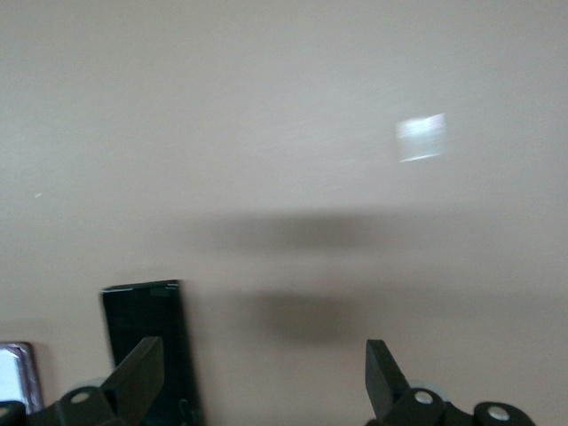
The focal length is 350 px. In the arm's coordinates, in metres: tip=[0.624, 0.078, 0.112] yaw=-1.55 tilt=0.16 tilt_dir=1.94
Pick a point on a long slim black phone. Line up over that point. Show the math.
Long slim black phone: at (145, 310)
Going straight down, the gripper lands at: (295, 273)
Error right in the image ≈ -0.130 m
Error up in the image ≈ -0.034 m
Image right, in the arm's axes = (cos(yaw), sin(yaw)) = (cos(-1.55), sin(-1.55)) = (0.021, -1.000)
Image up, in the arm's axes = (-sin(yaw), cos(yaw)) = (1.000, 0.021)
Move = error right * image right + error up * image up = -0.130 * (0.021, -1.000) + (-0.034) * (1.000, 0.021) = (-0.037, 0.129) m
New position = tip + move = (0.624, 0.078) + (-0.037, 0.129) = (0.587, 0.207) m
Distance to move = sqrt((-0.037)^2 + 0.129^2) = 0.134 m
Lined up already (within 0.02 m)? 0.134 >= 0.02, so no
